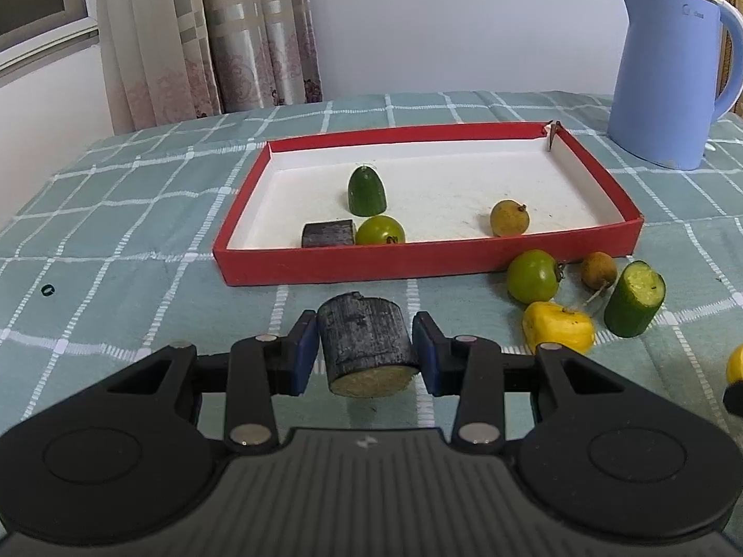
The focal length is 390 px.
Jaw opening for the cut grey cylinder at [367, 349] (cm)?

About 2.9 centimeters, judging by the image.

Given the cut grey cylinder at [367, 349] and the small brown fruit at [599, 271], return the one closer to the camera.

The cut grey cylinder is closer.

ok so the green fruit at [535, 276] and the brownish fruit at [509, 217], which one is further away from the camera in this shot

The brownish fruit.

